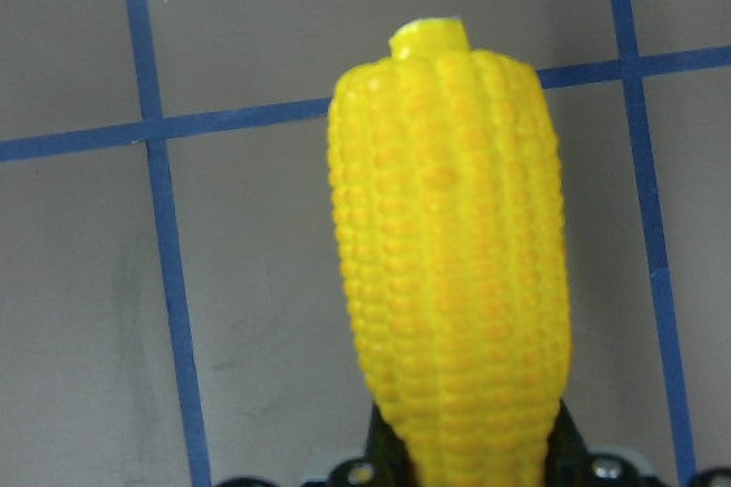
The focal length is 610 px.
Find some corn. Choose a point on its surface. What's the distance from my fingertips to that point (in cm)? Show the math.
Where the fingertips would meet: pixel (465, 420), depth: about 16.0 cm
Corn: pixel (445, 166), depth: about 11.3 cm
Ahead = object depth - fingertip depth = 11.3 - 16.0 = -4.7 cm
Right of the fingertips: about -0.7 cm
Down from the fingertips: about -6.4 cm
Total distance = sqrt(ahead^2 + right^2 + down^2) = sqrt((-4.7)^2 + (-0.7)^2 + (-6.4)^2) = 8.0 cm
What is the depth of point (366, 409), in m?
0.293
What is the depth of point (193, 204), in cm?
29.0
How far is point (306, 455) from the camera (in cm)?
29.3
